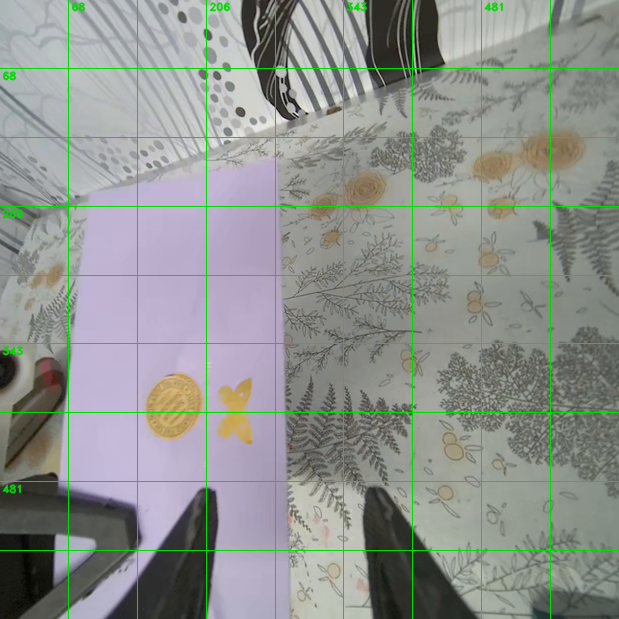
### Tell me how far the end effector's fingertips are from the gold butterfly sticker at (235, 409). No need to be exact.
approximately 56 mm

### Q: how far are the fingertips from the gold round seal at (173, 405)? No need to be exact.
approximately 79 mm

